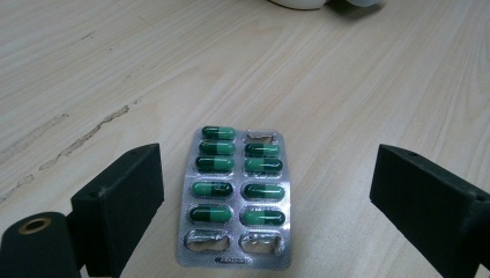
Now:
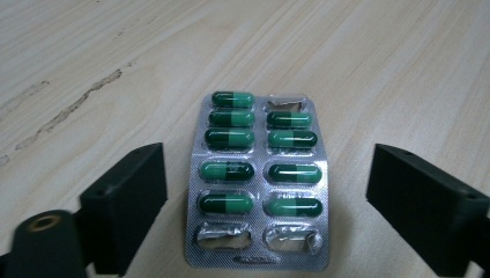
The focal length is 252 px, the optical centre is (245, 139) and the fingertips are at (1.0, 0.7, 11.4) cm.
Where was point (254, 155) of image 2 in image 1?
[234, 177]
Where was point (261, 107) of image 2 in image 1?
[241, 139]
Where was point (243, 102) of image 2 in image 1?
[226, 135]
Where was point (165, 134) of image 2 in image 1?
[163, 160]
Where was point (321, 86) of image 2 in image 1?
[290, 123]
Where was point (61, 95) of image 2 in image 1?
[78, 126]
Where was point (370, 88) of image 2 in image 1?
[328, 125]
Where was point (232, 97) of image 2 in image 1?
[218, 131]
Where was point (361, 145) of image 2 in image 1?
[319, 170]
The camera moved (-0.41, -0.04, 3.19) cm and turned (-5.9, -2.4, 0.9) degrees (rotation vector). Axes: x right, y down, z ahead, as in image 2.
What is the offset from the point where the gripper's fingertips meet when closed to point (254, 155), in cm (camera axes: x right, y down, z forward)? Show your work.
Same point in image 1: (234, 177)
Lens distortion: small
Without the rotation = (234, 177) rotated by (5.9, 2.4, -0.9) degrees = (245, 151)
Shift in x = 245 − 254 = -9 px, too small to triangulate
Depth by eye ≈ 10.9 cm
Right of the camera = (x − centre x) × depth / focal length = (254 − 245) × 10.9 / 252 = 0.4 cm
Down from the camera = (y − centre y) × depth / focal length = (155 − 139) × 10.9 / 252 = 0.7 cm
Offset = (right, down, depth) − fingertips = (0.4, 0.7, 10.9) − (1.0, 0.7, 11.4) = (-0.6, 0.0, -0.5) cm
Between the fingers? yes
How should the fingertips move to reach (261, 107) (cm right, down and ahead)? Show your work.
Same point in image 1: (241, 139)
Lens distortion: small
Without the rotation = (241, 139) rotated by (5.9, 2.4, -0.9) degrees = (251, 113)
Shift in x = 251 − 261 = -10 px
Pixels from centre = 251 − 245 = 6 px
Depth = (focal length × move right − pixels from centre × move ahead) / shift = (252 × (-0.41) − 6 × 3.19) / (-10) = (-103.32 − 19.14) / (-10) = -122.46 / (-10) = 12.2 cm
Right of the camera = (x − centre x) × depth / focal length = (261 − 245) × 12.2 / 252 = 0.8 cm
Down from the camera = (y − centre y) × depth / focal length = (107 − 139) × 12.2 / 252 = -1.5 cm
Offset = (right, down, depth) − fingertips = (0.8, -1.5, 12.2) − (1.0, 0.7, 11.4) = (-0.2, -2.2, 0.8) cm
Between the fingers? no
